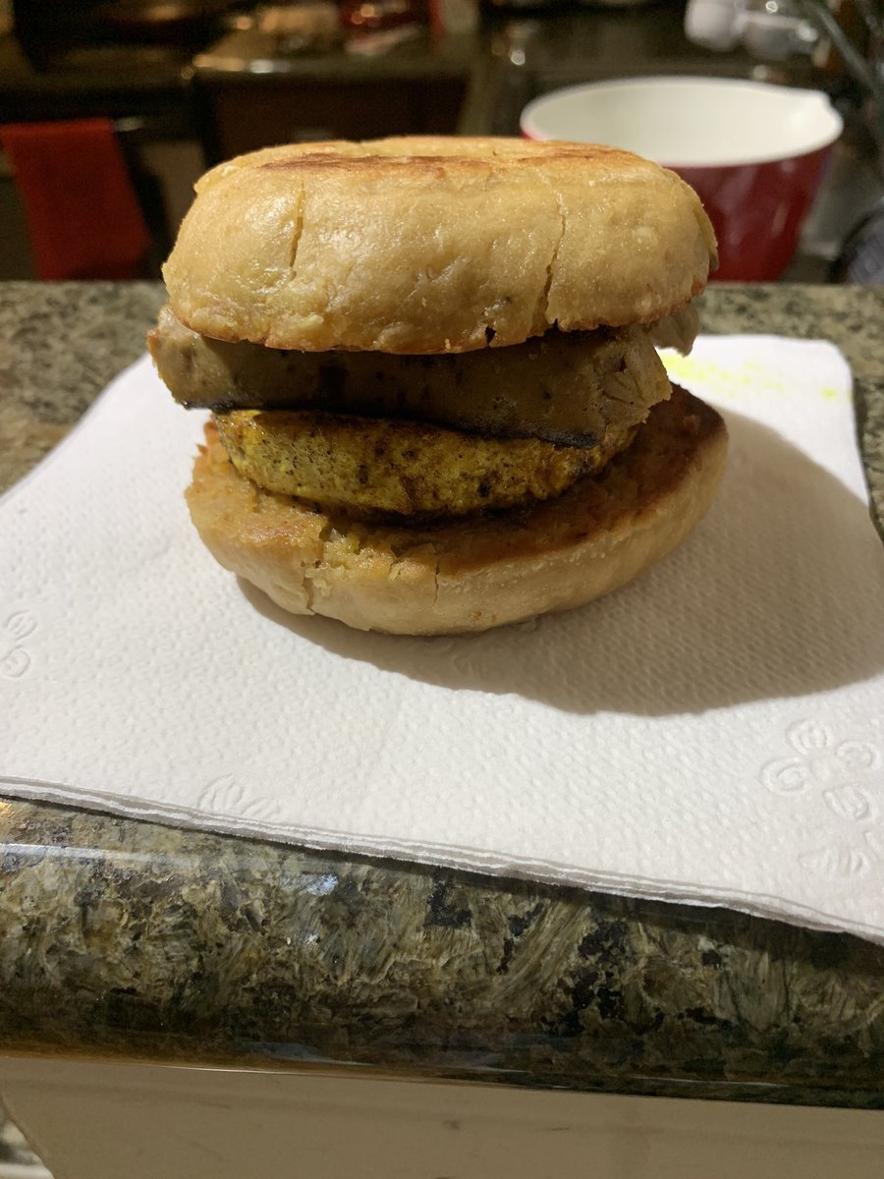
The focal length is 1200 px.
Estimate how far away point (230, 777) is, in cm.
19.1
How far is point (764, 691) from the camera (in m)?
0.20
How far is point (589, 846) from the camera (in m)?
0.18
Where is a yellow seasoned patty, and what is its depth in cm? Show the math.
Position in the image: (402, 462)
Edges: (229, 452), (621, 448)
Span in the image = √((621 − 229)² + (452 − 448)²) = 392 px
Real span ≈ 6.9 cm
Depth = focal length × real span / span in the image = 1200 × 6.9 / 392 = 21.1 cm
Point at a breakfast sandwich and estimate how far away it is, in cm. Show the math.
Position in the image: (441, 372)
Edges: (153, 354), (719, 420)
Span in the image = √((719 − 153)² + (420 − 354)²) = 570 px
Real span ≈ 9.7 cm
Depth = focal length × real span / span in the image = 1200 × 9.7 / 570 = 20.4 cm
